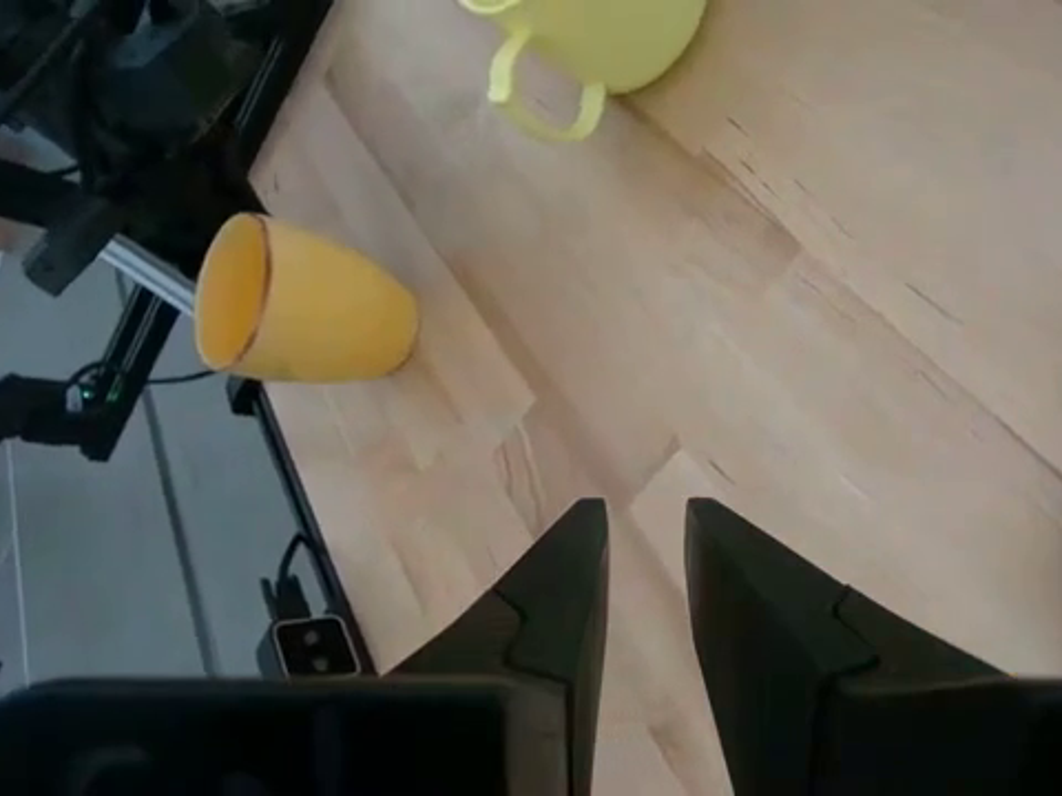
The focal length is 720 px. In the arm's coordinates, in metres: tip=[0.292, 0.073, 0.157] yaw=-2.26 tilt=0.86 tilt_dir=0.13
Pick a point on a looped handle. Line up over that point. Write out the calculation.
Looped handle: pixel (501, 67)
Going straight down, the gripper lands at: (958, 531)
Gap right in the image ≈ -0.138 m
Gap up in the image ≈ 0.191 m
Image right, in the arm's axes = (cos(yaw), sin(yaw)) = (cos(-2.26), sin(-2.26)) = (-0.636, -0.772)
Image up, in the arm's axes = (-sin(yaw), cos(yaw)) = (0.772, -0.636)
Move = gap right × image right + gap up × image up = -0.138 × (-0.636, -0.772) + 0.191 × (0.772, -0.636) = (0.235, -0.015) m
New position = tip + move = (0.292, 0.073) + (0.235, -0.015) = (0.527, 0.058) m
Distance to move = √(0.235² + (-0.015)²) = 0.235 m
Lined up to begin with (within 0.02 m)? 0.235 ≥ 0.02, so no
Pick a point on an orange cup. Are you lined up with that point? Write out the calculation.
Orange cup: pixel (306, 317)
Going straight down, the gripper lands at: (958, 531)
Gap right in the image ≈ -0.290 m
Gap up in the image ≈ 0.113 m
Image right, in the arm's axes = (cos(yaw), sin(yaw)) = (cos(-2.26), sin(-2.26)) = (-0.636, -0.772)
Image up, in the arm's axes = (-sin(yaw), cos(yaw)) = (0.772, -0.636)
Move = gap right × image right + gap up × image up = -0.290 × (-0.636, -0.772) + 0.113 × (0.772, -0.636) = (0.272, 0.152) m
New position = tip + move = (0.292, 0.073) + (0.272, 0.152) = (0.564, 0.225) m
Distance to move = √(0.272² + 0.152²) = 0.312 m
Lined up (within 0.02 m)? 0.312 ≥ 0.02, so no
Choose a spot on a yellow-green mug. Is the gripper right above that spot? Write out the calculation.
Yellow-green mug: pixel (616, 43)
Going straight down, the gripper lands at: (958, 531)
Gap right in the image ≈ -0.104 m
Gap up in the image ≈ 0.207 m
Image right, in the arm's axes = (cos(yaw), sin(yaw)) = (cos(-2.26), sin(-2.26)) = (-0.636, -0.772)
Image up, in the arm's axes = (-sin(yaw), cos(yaw)) = (0.772, -0.636)
Move = gap right × image right + gap up × image up = -0.104 × (-0.636, -0.772) + 0.207 × (0.772, -0.636) = (0.226, -0.051) m
New position = tip + move = (0.292, 0.073) + (0.226, -0.051) = (0.518, 0.022) m
Distance to move = √(0.226² + (-0.051)²) = 0.232 m
Lined up (within 0.02 m)? 0.232 ≥ 0.02, so no
